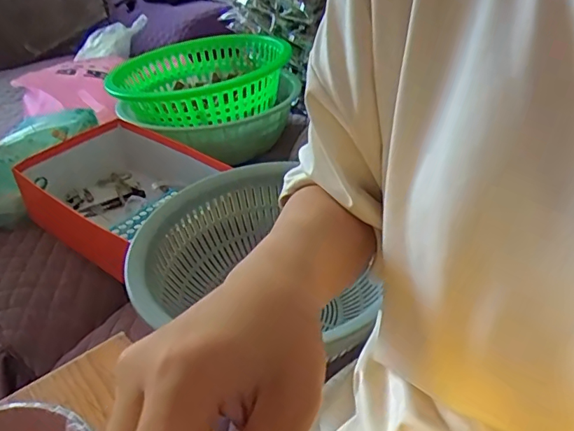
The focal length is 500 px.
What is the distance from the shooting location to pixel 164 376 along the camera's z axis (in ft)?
0.486

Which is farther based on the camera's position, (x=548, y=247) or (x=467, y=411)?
(x=467, y=411)

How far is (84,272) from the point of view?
0.682 meters

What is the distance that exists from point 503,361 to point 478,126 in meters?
0.107

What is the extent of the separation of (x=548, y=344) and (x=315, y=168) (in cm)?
17.7

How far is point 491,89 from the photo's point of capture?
214 millimetres

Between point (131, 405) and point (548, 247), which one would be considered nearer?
point (131, 405)

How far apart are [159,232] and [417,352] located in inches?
13.38

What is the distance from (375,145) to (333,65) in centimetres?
5.3

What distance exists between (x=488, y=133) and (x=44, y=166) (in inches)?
26.74

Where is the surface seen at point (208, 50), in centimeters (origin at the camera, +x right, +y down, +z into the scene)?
(-15.4, -32.4, 97.9)

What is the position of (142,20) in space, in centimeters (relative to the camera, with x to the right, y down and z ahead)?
(-38.9, -52.4, 134.7)

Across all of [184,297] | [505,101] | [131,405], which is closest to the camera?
[131,405]

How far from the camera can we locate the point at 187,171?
79.9cm

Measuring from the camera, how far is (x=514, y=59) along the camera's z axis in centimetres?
20.5

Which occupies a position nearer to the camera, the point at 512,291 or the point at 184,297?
the point at 512,291

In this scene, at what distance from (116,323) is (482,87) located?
54.1cm

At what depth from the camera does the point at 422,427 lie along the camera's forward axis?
291 mm

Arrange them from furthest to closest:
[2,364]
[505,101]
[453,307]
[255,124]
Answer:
[255,124] → [2,364] → [453,307] → [505,101]

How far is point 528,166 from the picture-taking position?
0.693 feet

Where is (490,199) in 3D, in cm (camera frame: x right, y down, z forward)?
(9.1, -0.7, 22.3)

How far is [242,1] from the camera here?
93.9 cm

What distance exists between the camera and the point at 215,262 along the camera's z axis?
61.1cm
